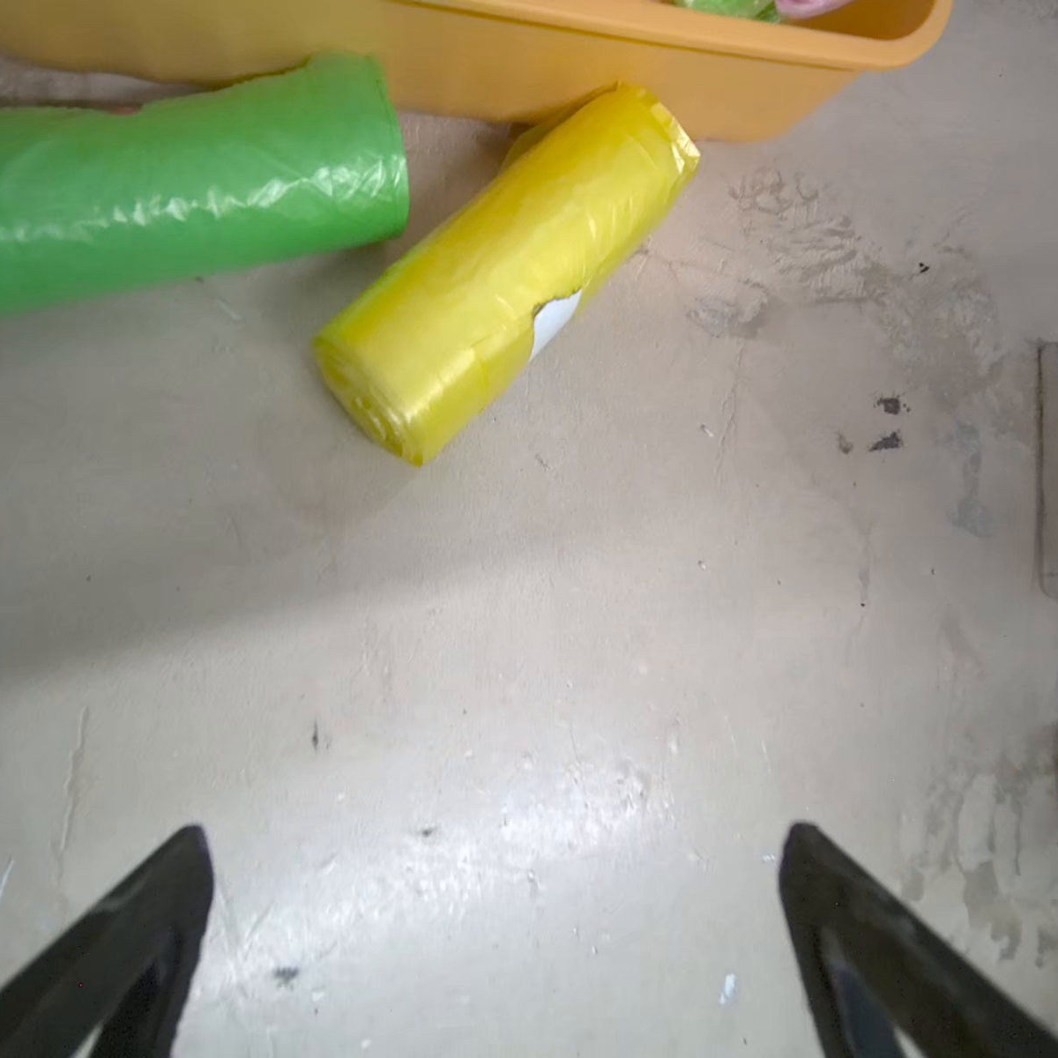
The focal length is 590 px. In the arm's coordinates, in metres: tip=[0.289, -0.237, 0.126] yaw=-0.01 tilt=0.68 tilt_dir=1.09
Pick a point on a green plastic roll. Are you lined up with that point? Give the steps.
Green plastic roll: at (85, 192)
Going straight down, the gripper lands at: (389, 721)
Error right in the picture ≈ -0.082 m
Error up in the picture ≈ 0.126 m
Picture right, in the arm's axes = (cos(yaw), sin(yaw)) = (cos(-0.01), sin(-0.01)) = (1.000, -0.010)
Picture up, in the arm's axes = (-sin(yaw), cos(yaw)) = (0.010, 1.000)
Move = error right * picture right + error up * picture up = -0.082 * (1.000, -0.010) + 0.126 * (0.010, 1.000) = (-0.081, 0.127) m
Target = tip + move = (0.289, -0.237) + (-0.081, 0.127) = (0.208, -0.110) m
Distance to move = sqrt((-0.081)^2 + 0.127^2) = 0.151 m
Lined up (within 0.02 m)? 0.151 >= 0.02, so no
